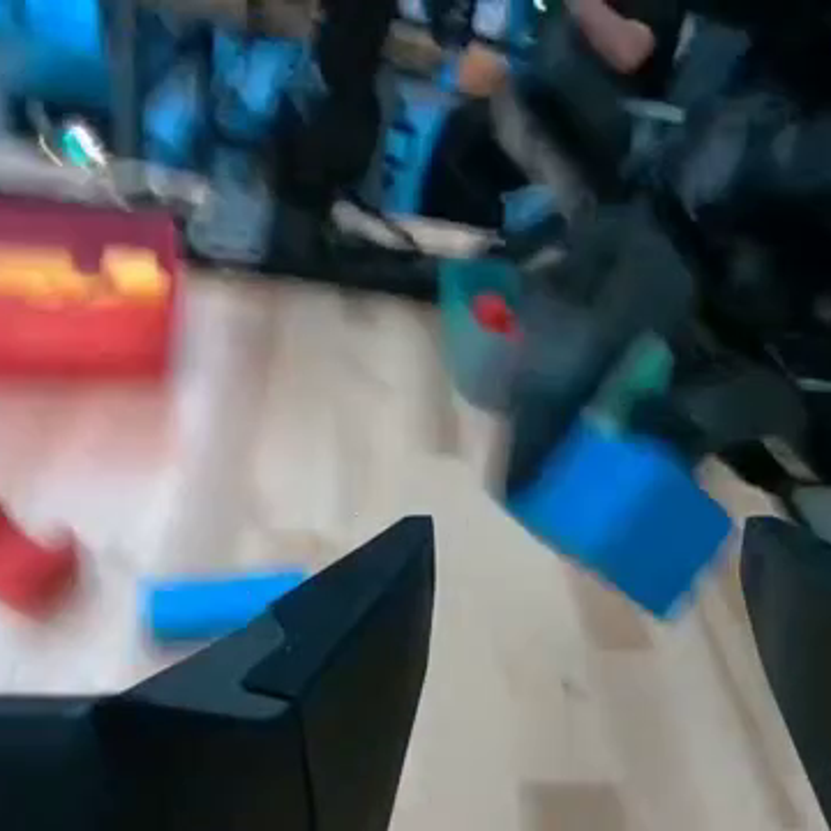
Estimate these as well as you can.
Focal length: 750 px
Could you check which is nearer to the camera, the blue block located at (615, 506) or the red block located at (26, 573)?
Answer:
the blue block
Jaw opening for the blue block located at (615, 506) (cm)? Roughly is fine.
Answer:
3 cm
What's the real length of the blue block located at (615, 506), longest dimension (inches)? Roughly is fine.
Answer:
2 in
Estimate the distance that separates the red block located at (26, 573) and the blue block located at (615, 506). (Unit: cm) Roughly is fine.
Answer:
28 cm
